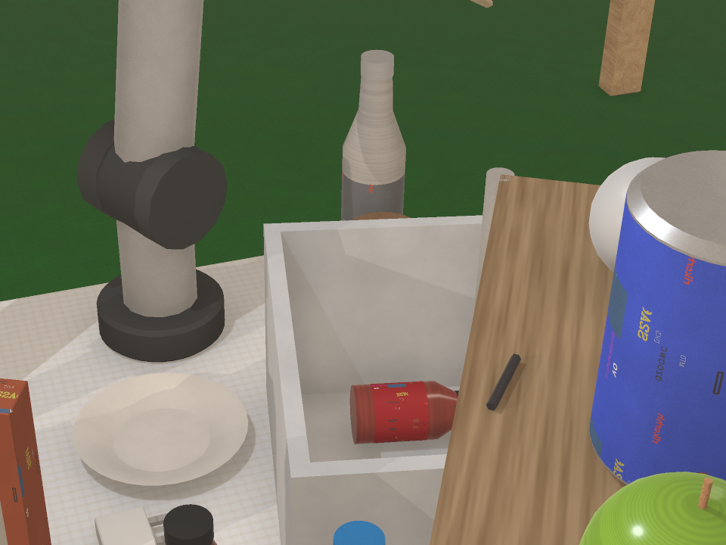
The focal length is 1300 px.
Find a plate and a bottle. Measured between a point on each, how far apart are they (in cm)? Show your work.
Plate: pixel (159, 428), depth ~ 108.6 cm
Bottle: pixel (401, 411), depth ~ 105.2 cm
Gap across the image ~ 20.1 cm
Depth gap = 108.6 - 105.2 = 3.4 cm
Total distance = sqrt(gap across the image**2 + depth gap**2) = sqrt(20.1**2 + 3.4**2) = 20.4 cm
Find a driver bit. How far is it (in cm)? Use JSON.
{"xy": [504, 382], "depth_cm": 51.7}
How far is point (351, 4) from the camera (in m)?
3.842
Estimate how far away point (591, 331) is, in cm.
55.5
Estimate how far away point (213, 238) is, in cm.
274.0
